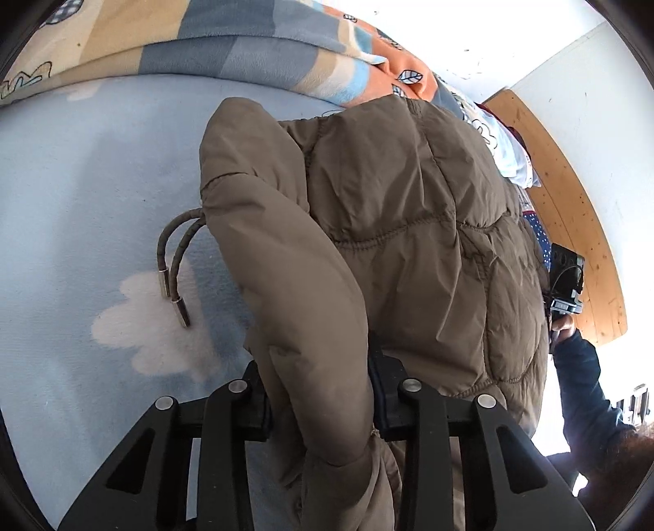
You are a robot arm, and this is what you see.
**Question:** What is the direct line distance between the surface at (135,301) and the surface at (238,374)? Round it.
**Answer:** 8cm.

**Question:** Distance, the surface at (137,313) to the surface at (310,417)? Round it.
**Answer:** 13cm.

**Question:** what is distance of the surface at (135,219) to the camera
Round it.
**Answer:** 14cm.

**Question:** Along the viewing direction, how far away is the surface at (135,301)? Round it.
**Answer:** 12cm.

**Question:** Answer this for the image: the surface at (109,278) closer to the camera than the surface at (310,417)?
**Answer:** No.

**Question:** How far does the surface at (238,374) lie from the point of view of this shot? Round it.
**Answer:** 14cm.

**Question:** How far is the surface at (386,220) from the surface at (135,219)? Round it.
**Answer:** 17cm.

